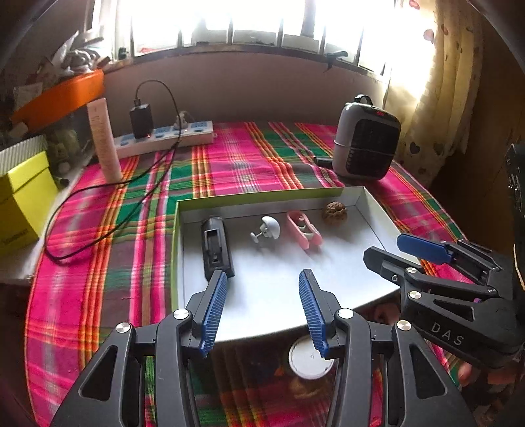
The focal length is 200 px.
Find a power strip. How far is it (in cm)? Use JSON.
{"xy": [199, 132], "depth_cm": 35.9}
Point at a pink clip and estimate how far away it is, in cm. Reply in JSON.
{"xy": [303, 230], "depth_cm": 22.2}
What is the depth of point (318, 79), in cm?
49.2
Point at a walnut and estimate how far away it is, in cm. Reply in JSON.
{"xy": [334, 214], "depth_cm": 22.9}
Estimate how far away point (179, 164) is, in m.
0.317
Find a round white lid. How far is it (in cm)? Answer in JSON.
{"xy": [305, 361], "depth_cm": 11.4}
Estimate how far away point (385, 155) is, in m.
0.287
